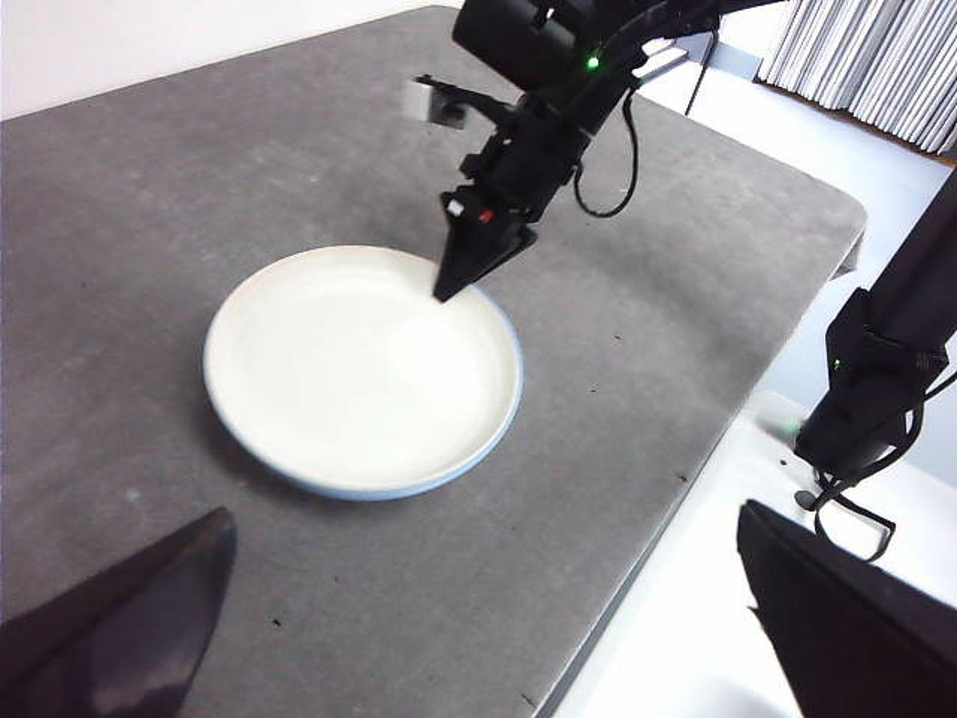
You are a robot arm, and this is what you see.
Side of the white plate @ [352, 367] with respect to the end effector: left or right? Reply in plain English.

To grasp the white plate @ [352, 367], the jaws have to slide left.

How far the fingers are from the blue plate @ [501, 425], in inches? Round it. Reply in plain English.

The blue plate @ [501, 425] lies roughly 15 in from the fingertips.

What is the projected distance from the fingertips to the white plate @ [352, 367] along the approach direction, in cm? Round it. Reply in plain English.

Projected onto the approach axis, the distance from the fingertips to the white plate @ [352, 367] comes to 38 cm.

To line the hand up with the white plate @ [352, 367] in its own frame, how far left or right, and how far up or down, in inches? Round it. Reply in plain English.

To line the gripper up with the white plate @ [352, 367] in its own frame, it should move 4 in to the left and 5 in down.

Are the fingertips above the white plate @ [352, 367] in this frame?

No.

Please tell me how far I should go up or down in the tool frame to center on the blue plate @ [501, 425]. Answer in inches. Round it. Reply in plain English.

The TCP, moving up or down in the gripper's frame to center on the blue plate @ [501, 425], needs to go 6 in down.

